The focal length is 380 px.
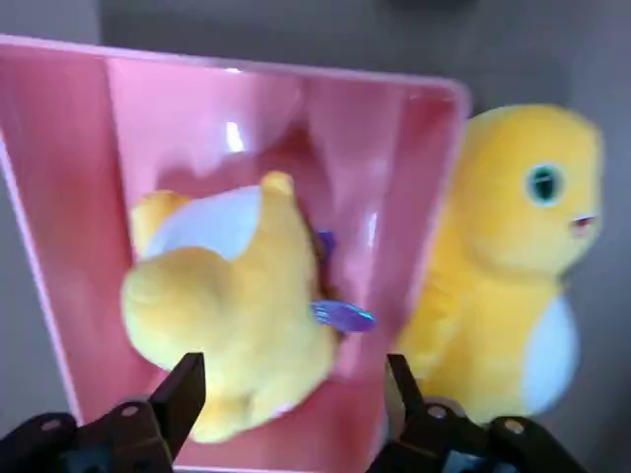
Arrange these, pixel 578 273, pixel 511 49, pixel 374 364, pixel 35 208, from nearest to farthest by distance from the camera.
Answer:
1. pixel 35 208
2. pixel 511 49
3. pixel 374 364
4. pixel 578 273

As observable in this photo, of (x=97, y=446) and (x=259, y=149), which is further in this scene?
(x=259, y=149)

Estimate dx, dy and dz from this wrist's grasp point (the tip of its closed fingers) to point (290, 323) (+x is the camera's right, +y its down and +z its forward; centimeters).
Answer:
(-1.0, 0.4, 10.0)

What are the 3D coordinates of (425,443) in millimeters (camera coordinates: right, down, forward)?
(24, 45, 85)

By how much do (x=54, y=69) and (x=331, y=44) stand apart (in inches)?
6.93

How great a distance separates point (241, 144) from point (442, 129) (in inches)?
6.07

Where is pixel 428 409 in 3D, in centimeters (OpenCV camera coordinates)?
(3.0, 4.5, 10.3)

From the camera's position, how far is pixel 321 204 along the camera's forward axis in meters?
0.320

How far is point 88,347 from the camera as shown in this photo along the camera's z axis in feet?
0.953

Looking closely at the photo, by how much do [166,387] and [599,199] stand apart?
0.366 meters

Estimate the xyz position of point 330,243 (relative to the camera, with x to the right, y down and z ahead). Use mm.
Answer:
(12, 2, 336)

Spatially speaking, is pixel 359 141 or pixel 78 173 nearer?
pixel 78 173

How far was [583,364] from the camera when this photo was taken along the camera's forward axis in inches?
16.04

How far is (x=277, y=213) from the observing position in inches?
9.71

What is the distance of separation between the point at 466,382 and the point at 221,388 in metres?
0.156

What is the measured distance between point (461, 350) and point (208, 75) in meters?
0.256

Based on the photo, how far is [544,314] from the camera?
0.799 feet

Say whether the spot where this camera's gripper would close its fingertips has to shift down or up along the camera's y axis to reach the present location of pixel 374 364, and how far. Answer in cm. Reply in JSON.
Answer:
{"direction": "down", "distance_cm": 5.6}

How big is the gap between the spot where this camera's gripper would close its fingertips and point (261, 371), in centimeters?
10.6

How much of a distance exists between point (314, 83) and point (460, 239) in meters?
0.152

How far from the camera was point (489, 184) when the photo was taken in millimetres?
214

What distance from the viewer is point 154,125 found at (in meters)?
0.290

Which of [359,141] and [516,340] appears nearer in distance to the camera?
[516,340]

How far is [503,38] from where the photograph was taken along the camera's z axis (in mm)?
270

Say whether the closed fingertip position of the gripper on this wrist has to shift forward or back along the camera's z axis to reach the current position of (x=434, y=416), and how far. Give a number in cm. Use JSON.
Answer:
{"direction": "back", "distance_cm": 5.7}

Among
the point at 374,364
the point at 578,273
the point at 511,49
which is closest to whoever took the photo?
the point at 511,49

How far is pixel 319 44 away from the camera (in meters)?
0.270
